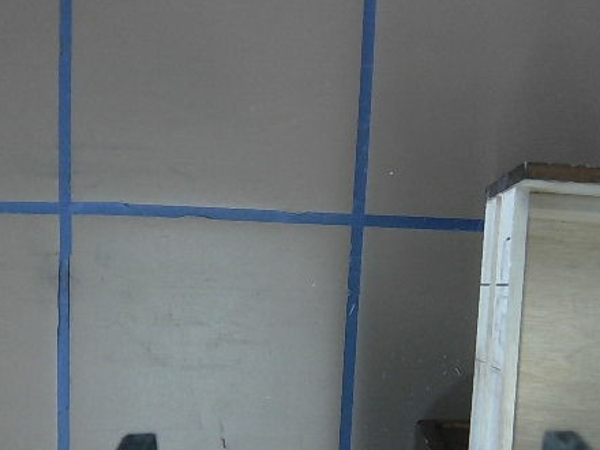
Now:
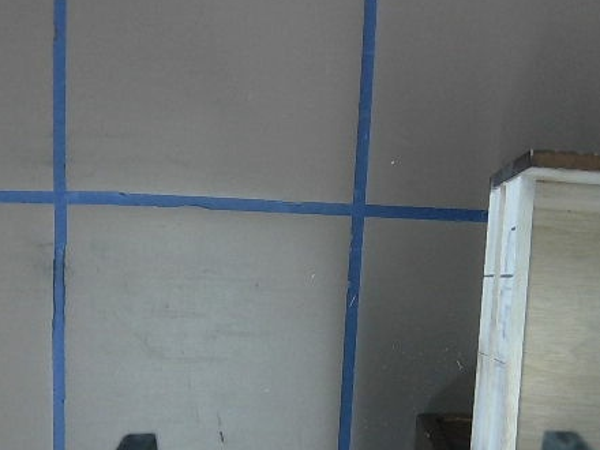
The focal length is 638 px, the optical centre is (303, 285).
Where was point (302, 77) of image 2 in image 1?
[302, 90]
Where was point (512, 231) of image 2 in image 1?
[507, 240]
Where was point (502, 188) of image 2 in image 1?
[498, 199]
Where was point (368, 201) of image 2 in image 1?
[368, 211]
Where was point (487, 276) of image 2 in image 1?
[483, 284]
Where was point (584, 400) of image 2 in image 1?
[579, 406]
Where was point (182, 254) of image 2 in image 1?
[184, 263]
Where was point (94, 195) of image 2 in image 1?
[99, 206]
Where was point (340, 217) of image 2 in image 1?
[339, 227]
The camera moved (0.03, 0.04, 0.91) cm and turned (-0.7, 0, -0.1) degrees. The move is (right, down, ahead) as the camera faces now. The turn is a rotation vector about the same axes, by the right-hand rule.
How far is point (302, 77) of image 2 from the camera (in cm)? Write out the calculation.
Match in image 1: (302, 90)
Lens distortion: small
With the camera's turn undone = (302, 90) rotated by (0.7, 0, 0.1) degrees = (302, 81)
Parallax in y = 81 - 77 = 4 px, too small to triangulate
Estimated depth ≈ 49.3 cm
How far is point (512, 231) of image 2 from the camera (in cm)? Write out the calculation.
Match in image 1: (507, 240)
Lens distortion: small
With the camera's turn undone = (507, 240) rotated by (0.7, 0, 0.1) degrees = (507, 233)
Parallax in x = 507 - 512 = -5 px, too small to triangulate
Estimated depth ≈ 35.5 cm
